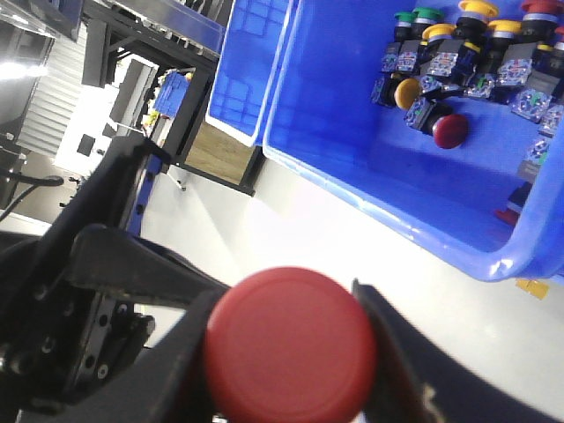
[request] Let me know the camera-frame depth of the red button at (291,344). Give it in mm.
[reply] 89
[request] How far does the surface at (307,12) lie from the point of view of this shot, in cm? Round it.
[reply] 55
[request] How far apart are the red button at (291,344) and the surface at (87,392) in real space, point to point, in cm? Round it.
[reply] 12
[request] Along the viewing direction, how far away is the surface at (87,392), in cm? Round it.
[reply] 17
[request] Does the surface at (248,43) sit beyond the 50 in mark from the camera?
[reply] no
